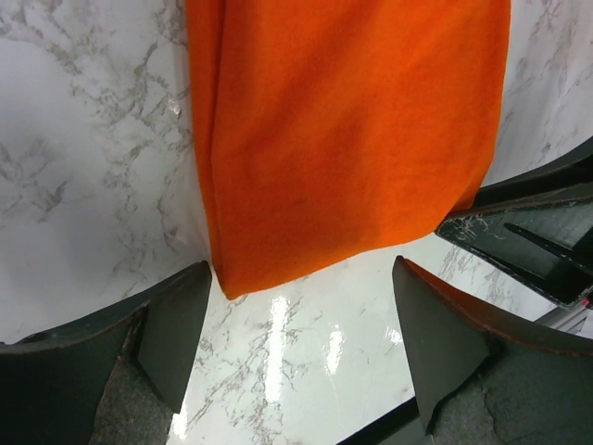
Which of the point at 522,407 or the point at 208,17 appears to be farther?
the point at 208,17

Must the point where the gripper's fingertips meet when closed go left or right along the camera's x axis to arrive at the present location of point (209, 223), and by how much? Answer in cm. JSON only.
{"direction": "left", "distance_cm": 3.5}

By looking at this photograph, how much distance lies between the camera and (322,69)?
0.132 metres

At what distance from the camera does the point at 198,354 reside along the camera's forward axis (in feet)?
0.552

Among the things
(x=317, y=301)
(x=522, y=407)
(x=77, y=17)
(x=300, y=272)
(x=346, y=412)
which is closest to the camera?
(x=522, y=407)

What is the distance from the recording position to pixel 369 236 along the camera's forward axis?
6.58 inches

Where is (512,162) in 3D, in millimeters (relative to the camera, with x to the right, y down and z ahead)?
(160, -46, 273)

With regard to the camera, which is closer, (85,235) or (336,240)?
(85,235)

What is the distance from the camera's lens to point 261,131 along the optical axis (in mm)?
131

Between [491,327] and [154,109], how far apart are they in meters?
0.115

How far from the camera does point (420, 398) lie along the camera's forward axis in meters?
0.115

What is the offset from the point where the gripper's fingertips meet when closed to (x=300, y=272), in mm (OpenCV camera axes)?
(1, 2, 9)

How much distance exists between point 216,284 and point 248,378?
0.067 m

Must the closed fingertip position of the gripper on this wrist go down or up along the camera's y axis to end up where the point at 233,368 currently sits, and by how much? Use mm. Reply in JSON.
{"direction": "down", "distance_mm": 55}

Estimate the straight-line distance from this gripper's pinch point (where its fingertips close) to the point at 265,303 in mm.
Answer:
41

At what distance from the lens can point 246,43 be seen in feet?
0.388

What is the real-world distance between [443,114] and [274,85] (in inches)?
3.60

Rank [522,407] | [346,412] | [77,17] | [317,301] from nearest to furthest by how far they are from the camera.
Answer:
[522,407] → [77,17] → [317,301] → [346,412]

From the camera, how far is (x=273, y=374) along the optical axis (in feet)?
0.672

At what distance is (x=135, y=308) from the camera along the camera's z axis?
0.093 m

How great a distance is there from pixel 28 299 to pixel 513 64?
0.910ft

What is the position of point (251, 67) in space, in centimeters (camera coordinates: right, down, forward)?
(-1.7, -5.2, 12.1)

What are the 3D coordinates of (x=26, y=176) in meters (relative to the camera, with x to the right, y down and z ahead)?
(-0.081, -0.014, 0.106)

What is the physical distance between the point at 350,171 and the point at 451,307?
76 millimetres

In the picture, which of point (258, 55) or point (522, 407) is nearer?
point (522, 407)

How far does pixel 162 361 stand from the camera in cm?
10.2
